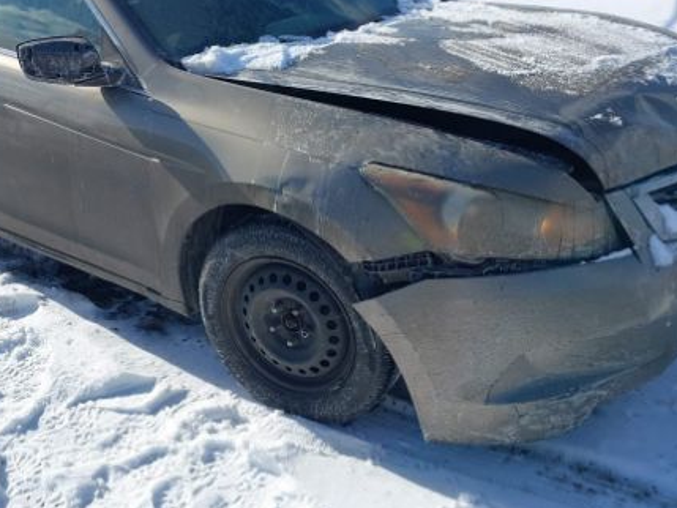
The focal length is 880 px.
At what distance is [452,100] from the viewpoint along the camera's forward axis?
8.95 ft

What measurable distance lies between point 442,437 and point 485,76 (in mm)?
1176

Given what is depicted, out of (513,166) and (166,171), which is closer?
(513,166)

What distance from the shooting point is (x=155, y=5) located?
3304 millimetres

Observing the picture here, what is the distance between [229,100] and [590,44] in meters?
1.39

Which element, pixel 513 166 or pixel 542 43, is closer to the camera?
pixel 513 166

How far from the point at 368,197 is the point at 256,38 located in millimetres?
1073

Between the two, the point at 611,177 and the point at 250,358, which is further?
the point at 250,358

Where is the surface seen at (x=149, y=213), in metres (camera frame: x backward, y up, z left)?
(-3.17, 0.15, 0.69)

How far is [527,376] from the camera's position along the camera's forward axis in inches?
101

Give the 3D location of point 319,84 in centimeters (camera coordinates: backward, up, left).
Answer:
(-287, 56, 6)

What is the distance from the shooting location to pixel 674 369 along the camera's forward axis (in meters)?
3.35

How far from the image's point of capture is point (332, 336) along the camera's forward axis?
290 cm

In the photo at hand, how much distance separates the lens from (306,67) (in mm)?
3025

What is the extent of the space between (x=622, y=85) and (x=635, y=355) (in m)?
0.88

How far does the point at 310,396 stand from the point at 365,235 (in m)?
0.74

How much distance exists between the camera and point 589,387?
8.49 feet

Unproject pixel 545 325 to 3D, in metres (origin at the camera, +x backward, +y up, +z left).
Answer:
(-2.50, -0.20, -0.57)

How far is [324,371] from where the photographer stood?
9.83ft

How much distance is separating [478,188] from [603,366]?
0.63 meters

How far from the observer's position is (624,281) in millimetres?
2497
